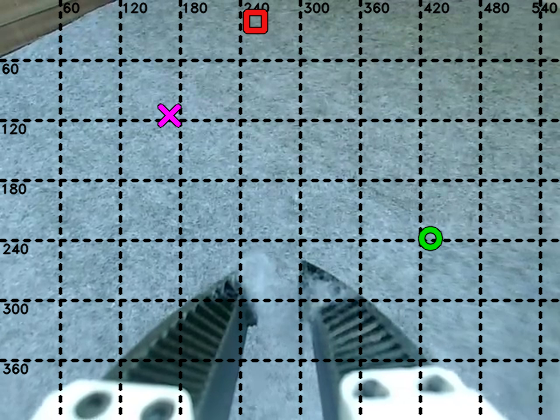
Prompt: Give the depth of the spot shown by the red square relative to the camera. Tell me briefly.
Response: I'd say 0.349 m.

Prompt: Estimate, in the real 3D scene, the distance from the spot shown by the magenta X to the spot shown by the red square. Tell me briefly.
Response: Straight line: 0.132 m.

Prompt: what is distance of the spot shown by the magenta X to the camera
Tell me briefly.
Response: Somewhere near 0.284 m.

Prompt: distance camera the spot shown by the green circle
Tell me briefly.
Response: I'd estimate 0.213 m.

